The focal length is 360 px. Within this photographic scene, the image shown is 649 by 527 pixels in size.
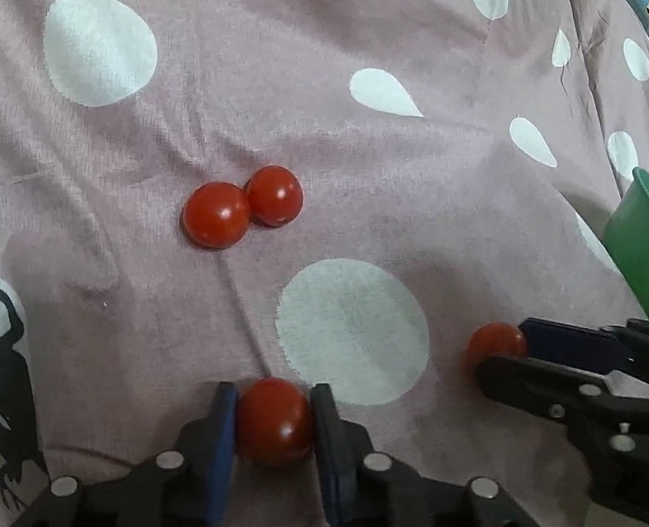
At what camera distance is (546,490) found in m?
0.111

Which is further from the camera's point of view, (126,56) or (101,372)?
(126,56)

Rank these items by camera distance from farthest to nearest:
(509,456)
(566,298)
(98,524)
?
(566,298) → (509,456) → (98,524)

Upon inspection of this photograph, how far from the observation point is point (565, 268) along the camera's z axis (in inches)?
7.17

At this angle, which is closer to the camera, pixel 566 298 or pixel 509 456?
pixel 509 456

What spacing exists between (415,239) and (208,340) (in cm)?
11.8

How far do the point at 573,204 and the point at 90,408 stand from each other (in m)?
0.376

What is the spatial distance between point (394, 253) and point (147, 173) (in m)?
0.126

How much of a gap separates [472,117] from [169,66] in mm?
266

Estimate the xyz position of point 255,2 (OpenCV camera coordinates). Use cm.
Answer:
(-3.6, -16.7, 17.5)

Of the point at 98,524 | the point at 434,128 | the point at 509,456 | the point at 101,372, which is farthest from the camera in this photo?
the point at 434,128

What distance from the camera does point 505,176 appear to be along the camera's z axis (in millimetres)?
217

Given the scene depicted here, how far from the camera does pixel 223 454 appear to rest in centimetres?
7.9

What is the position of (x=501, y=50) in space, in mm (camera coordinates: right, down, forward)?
(187, -222, 282)

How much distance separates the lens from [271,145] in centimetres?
17.0

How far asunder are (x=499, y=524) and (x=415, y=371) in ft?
0.295

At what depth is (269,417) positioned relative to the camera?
98 millimetres

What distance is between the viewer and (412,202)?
0.660ft

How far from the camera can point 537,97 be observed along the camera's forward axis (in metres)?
0.339

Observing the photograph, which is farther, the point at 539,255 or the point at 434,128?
the point at 434,128

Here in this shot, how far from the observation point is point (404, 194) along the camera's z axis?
0.202 meters

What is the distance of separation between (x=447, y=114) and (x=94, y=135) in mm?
269

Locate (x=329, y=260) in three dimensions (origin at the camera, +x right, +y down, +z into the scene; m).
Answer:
(0.002, -0.001, 0.168)
